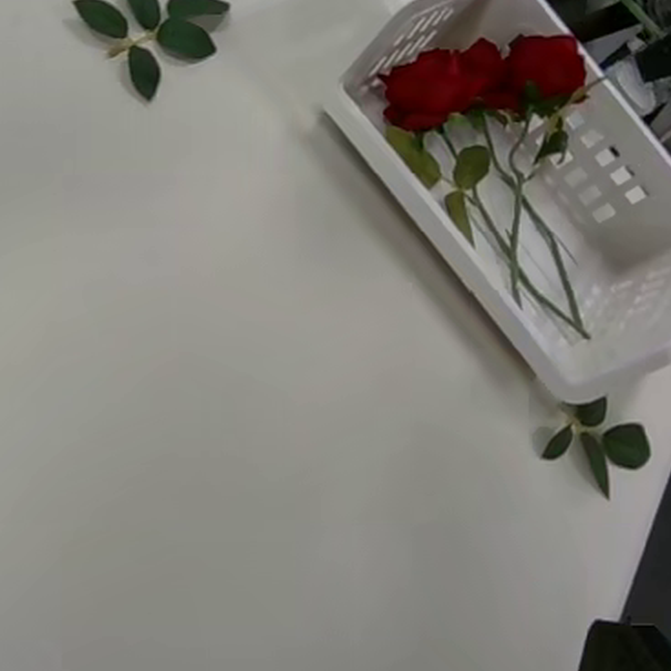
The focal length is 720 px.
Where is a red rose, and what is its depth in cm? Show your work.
Pixel: (425, 93)
Endpoints: (389, 106), (465, 76)
Size in the image = sqrt((465 - 389)^2 + (106 - 76)^2) = 82 px
Real size: about 7.1 cm
Depth = focal length * real size / size in the image = 720 * 7.1 / 82 = 62.3 cm
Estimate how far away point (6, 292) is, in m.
0.42
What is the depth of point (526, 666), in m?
0.50
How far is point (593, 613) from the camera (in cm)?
55.6
